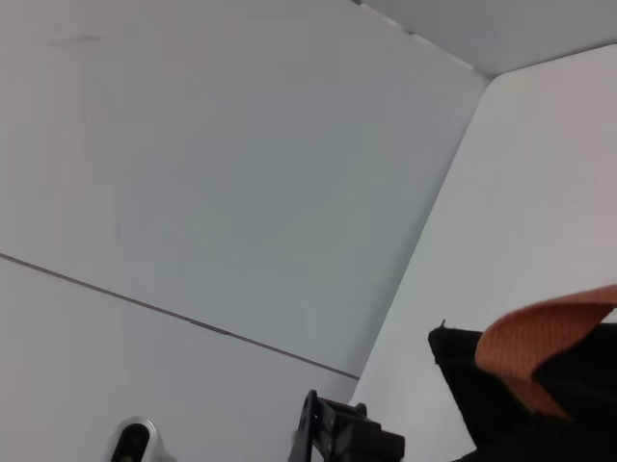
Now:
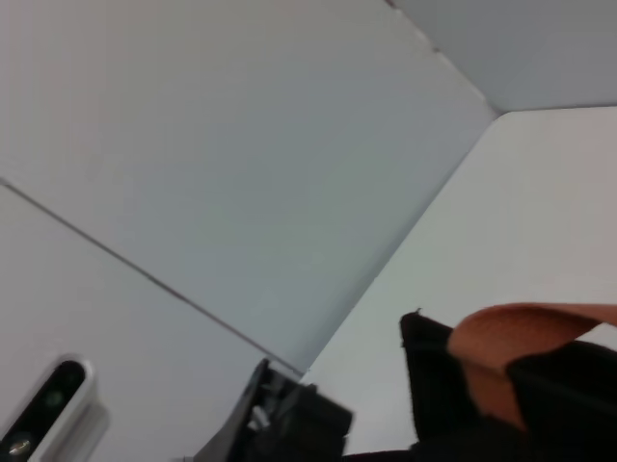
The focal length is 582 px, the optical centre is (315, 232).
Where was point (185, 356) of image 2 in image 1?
[242, 387]
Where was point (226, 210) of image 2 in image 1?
[246, 240]
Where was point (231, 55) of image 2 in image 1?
[215, 92]
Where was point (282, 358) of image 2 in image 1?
[335, 367]
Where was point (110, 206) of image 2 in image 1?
[137, 263]
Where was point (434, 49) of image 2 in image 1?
[408, 32]
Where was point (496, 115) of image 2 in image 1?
[487, 80]
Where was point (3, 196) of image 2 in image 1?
[36, 279]
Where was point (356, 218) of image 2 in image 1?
[373, 216]
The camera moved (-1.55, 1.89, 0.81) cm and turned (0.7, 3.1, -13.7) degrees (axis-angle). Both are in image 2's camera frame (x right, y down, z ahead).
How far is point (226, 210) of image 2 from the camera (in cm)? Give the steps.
In image 1: (246, 240)
Lens distortion: small
With the camera's turn undone = (246, 240) rotated by (-0.7, -3.1, 13.7) degrees = (213, 227)
Shift in y = 227 − 210 = 17 px
Pixels from centre = 227 − 232 = -5 px
Depth = (focal length × move down − pixels from centre × move ahead) / shift = (582 × 1.89 − (-5) × 0.81) / 17 = (1099.98 − (-4.05)) / 17 = 1104.03 / 17 = 64.9 cm
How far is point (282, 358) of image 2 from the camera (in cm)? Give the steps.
In image 1: (335, 367)
Lens distortion: small
With the camera's turn undone = (335, 367) rotated by (-0.7, -3.1, 13.7) degrees = (270, 372)
Shift in y = 372 − 358 = 14 px
Pixels from centre = 372 − 232 = 140 px
Depth = (focal length × move down − pixels from centre × move ahead) / shift = (582 × 1.89 − 140 × 0.81) / 14 = (1099.98 − 113.4) / 14 = 986.58 / 14 = 70.5 cm
